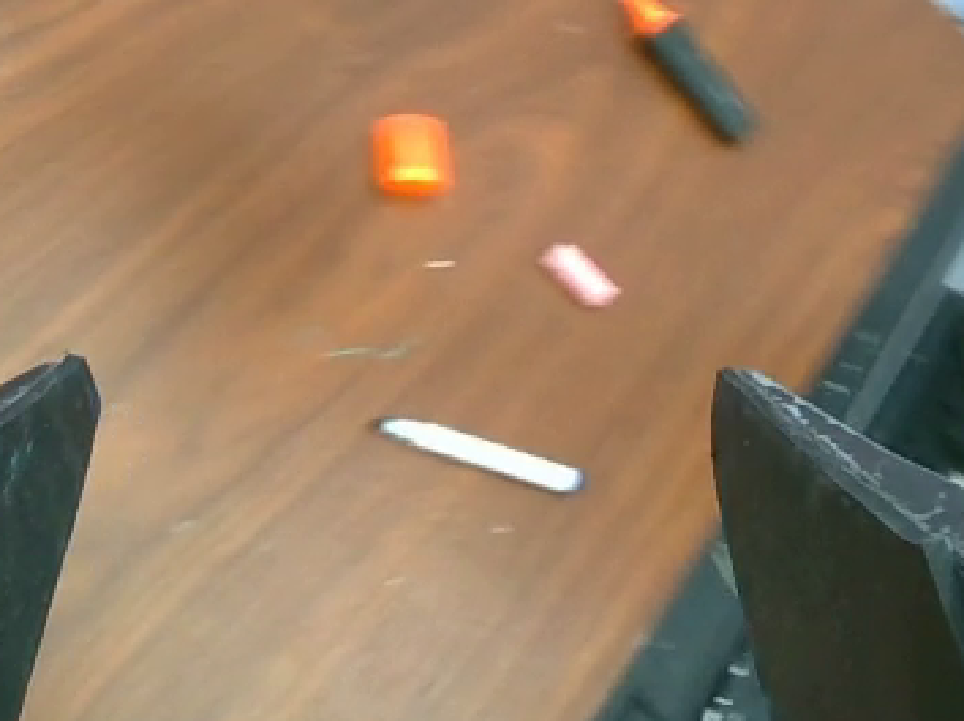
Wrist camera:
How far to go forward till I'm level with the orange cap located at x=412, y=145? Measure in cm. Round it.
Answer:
24 cm
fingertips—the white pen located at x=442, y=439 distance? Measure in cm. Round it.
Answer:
27 cm
